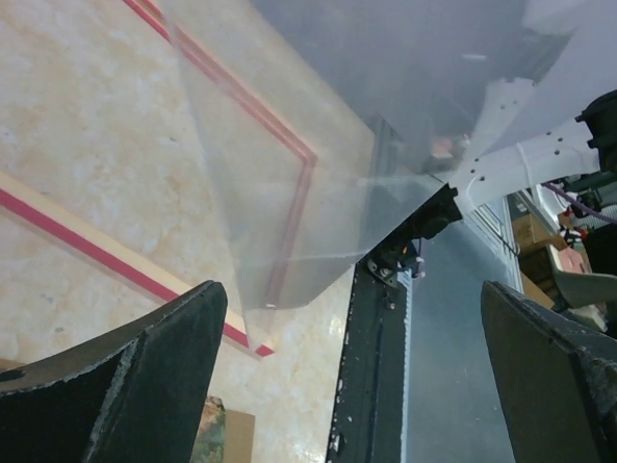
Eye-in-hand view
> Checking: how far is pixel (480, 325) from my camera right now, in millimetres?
868
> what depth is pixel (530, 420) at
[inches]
4.0
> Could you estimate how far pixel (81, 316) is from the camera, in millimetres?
372
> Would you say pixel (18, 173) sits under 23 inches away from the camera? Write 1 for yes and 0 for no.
1
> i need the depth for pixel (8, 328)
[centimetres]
33.6
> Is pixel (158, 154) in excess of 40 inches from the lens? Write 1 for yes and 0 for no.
0
